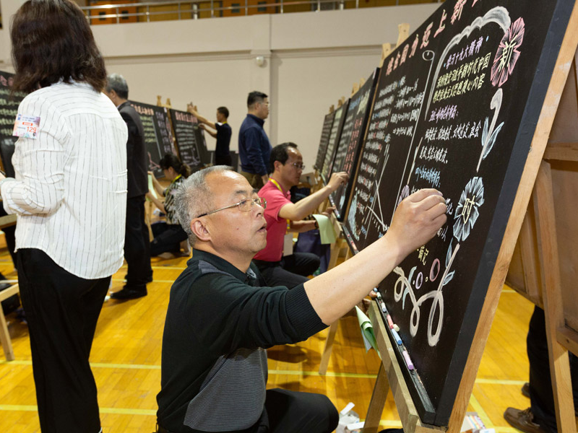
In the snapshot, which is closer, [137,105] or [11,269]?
[11,269]

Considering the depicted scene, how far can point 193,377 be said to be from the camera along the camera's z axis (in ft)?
3.76

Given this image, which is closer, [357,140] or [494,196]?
[494,196]

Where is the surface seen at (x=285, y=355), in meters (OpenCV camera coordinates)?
(-0.02, 0.95, 2.85)

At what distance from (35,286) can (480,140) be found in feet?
5.00

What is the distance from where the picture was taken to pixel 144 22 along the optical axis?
9411 millimetres

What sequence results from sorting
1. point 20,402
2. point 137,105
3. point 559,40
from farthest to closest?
point 137,105 → point 20,402 → point 559,40

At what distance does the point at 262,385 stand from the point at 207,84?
9400 mm

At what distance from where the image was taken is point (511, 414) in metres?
2.17

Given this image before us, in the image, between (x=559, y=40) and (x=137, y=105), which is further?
(x=137, y=105)

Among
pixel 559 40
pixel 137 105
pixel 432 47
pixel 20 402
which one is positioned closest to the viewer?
pixel 559 40

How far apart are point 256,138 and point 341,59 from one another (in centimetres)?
533

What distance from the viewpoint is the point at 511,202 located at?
30.5 inches

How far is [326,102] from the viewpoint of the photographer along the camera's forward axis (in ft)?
31.0

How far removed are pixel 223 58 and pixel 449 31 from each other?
9.03m

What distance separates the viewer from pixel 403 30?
6.84 feet

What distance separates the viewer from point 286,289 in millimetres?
1021

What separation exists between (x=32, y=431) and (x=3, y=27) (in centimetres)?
1087

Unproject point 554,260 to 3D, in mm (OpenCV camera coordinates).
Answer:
(551, 91, 888)

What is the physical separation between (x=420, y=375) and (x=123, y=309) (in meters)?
3.10

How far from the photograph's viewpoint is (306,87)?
9.40m

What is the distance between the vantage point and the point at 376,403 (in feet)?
4.89

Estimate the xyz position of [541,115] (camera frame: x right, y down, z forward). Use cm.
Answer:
(44, -18, 75)
